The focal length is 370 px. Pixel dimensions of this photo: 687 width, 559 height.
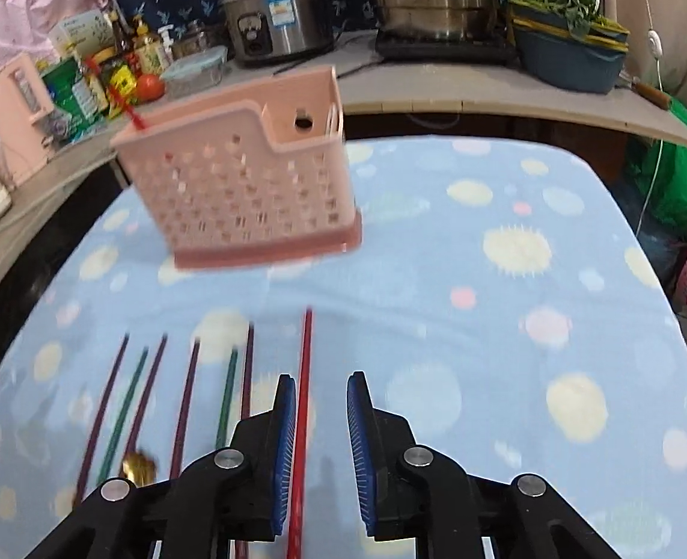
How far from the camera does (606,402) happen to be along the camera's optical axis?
0.621 feet

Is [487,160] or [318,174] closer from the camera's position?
[318,174]

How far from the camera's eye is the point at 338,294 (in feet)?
0.940

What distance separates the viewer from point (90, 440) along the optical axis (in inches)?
8.68

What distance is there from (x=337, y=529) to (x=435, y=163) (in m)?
0.372

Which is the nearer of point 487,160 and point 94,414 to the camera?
point 94,414

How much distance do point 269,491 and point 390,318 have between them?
20.1cm

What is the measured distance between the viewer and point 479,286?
0.271 metres

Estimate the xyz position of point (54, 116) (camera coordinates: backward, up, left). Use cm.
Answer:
(-57.9, 37.3, 62.8)

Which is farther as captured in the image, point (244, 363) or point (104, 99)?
point (104, 99)

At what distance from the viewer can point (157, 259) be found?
0.362 m

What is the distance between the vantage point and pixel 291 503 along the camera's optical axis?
7.10 inches

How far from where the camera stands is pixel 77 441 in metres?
0.220

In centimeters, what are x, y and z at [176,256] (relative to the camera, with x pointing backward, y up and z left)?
(-33.6, 2.3, 16.2)

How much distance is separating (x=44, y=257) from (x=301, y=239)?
0.536 m

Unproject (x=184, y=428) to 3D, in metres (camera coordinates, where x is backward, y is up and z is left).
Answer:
(-0.223, -0.101, 0.107)

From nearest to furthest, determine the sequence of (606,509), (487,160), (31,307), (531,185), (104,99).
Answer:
(606,509), (531,185), (487,160), (31,307), (104,99)

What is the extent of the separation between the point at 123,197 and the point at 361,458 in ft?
1.846

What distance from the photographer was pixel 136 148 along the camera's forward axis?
24.6 cm

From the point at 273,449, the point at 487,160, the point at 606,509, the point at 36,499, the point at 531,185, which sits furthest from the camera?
the point at 487,160

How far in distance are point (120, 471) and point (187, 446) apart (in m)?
0.059

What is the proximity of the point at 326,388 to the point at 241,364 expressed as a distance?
0.219 feet

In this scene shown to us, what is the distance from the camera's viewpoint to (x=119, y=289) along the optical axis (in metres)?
0.339
